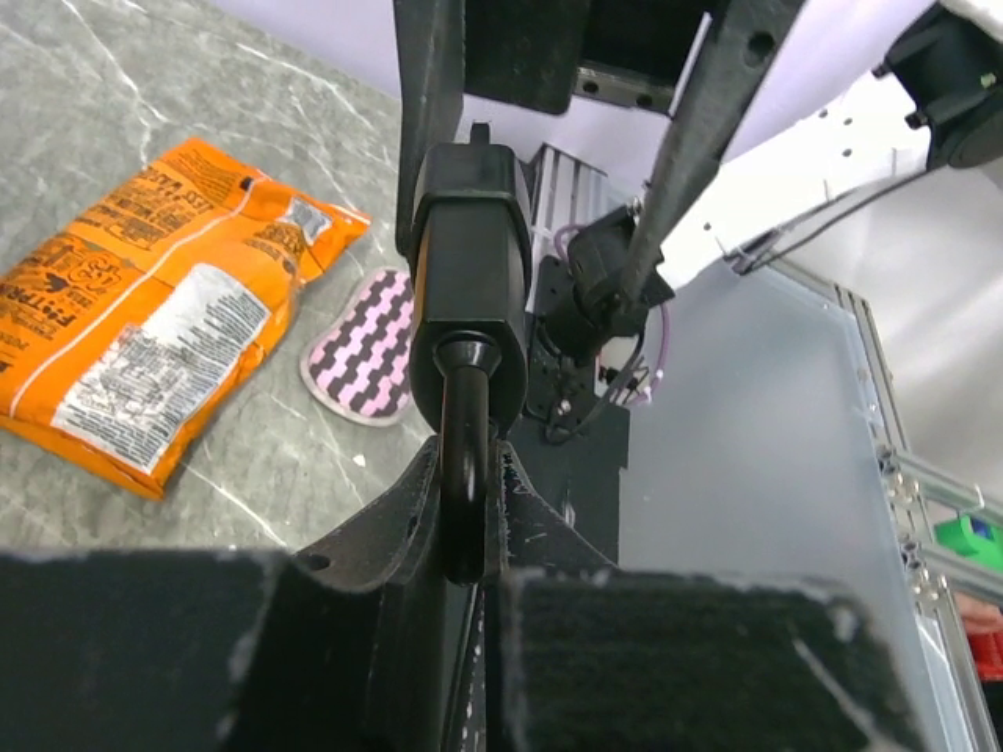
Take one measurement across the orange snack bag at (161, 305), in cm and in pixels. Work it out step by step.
Real size ≈ 15.6 cm
Edges: (64, 231), (249, 372)
Size in pixels = √((249 − 64)² + (372 − 231)²) = 233 px
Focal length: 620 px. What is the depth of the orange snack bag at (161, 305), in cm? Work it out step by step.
Depth = focal length × real size ÷ size in pixels = 620 × 15.6 ÷ 233 = 41.5 cm
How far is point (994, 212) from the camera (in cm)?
86.1
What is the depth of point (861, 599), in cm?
62.9
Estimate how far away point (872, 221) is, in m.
0.891
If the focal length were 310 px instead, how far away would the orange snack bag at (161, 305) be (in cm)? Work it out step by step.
Depth = focal length × real size ÷ size in pixels = 310 × 15.6 ÷ 233 = 20.8 cm
